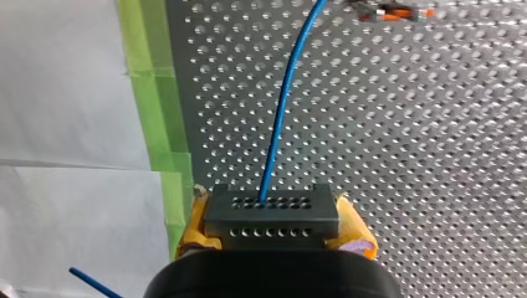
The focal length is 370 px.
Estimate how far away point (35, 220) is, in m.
0.53
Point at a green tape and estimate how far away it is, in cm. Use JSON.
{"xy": [143, 13], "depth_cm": 38.4}
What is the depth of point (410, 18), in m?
0.22
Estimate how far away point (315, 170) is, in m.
0.45
